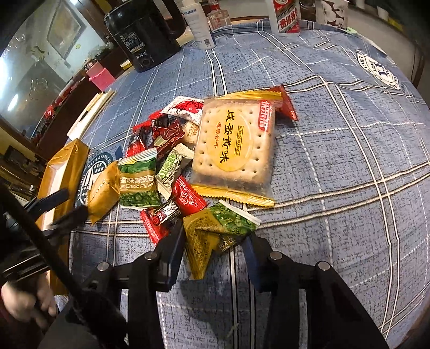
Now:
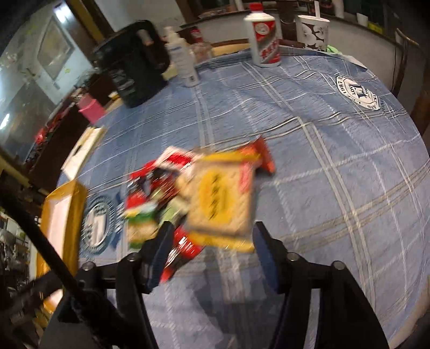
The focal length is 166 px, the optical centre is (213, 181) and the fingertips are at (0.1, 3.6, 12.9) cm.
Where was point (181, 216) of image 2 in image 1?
[184, 163]
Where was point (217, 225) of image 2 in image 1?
[228, 171]
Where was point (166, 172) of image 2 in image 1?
[172, 121]
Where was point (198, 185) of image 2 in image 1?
[207, 125]
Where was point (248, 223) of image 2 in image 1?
[267, 171]
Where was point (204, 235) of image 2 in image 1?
[211, 184]
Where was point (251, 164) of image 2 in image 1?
[271, 103]
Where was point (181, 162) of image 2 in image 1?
[188, 109]
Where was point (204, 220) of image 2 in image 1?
[212, 165]
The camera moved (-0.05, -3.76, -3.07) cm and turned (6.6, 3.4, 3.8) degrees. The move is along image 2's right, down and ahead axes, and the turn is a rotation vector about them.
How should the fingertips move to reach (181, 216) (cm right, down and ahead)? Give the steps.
Same point in image 1: (184, 163)
Lens distortion: small
With the camera's turn undone = (184, 163) rotated by (-6.6, -3.4, -3.8) degrees = (173, 184)
Disparity in y = 184 - 216 = -32 px
Pixels from centre = 184 - 181 = 3 px
Depth = (focal length · move down - pixels from centre · move ahead) / disparity = (166 · (-3.76) - 3 · (-3.07)) / (-32) = (-624.16 - (-9.21)) / (-32) = -614.95 / (-32) = 19.2 cm
Right of the camera = (x - centre x) · depth / focal length = (181 - 213) · 19.2 / 166 = -3.7 cm
Down from the camera = (y - centre y) · depth / focal length = (216 - 181) · 19.2 / 166 = 4.0 cm
Offset = (right, down, depth) - fingertips = (-3.7, 4.0, 19.2) - (0.1, 3.6, 12.9) = (-3.8, 0.4, 6.3) cm
Between the fingers? no
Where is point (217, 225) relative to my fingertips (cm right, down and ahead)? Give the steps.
Same point in image 1: (228, 171)
Lens distortion: small
With the camera's turn undone = (228, 171) rotated by (-6.6, -3.4, -3.8) degrees = (218, 189)
Disparity in y = 189 - 225 = -36 px
Pixels from centre = 189 - 181 = 8 px
Depth = (focal length · move down - pixels from centre · move ahead) / disparity = (166 · (-3.76) - 8 · (-3.07)) / (-36) = (-624.16 - (-24.56)) / (-36) = -599.6 / (-36) = 16.7 cm
Right of the camera = (x - centre x) · depth / focal length = (217 - 213) · 16.7 / 166 = 0.4 cm
Down from the camera = (y - centre y) · depth / focal length = (225 - 181) · 16.7 / 166 = 4.4 cm
Offset = (right, down, depth) - fingertips = (0.4, 4.4, 16.7) - (0.1, 3.6, 12.9) = (0.3, 0.8, 3.8) cm
Between the fingers? no
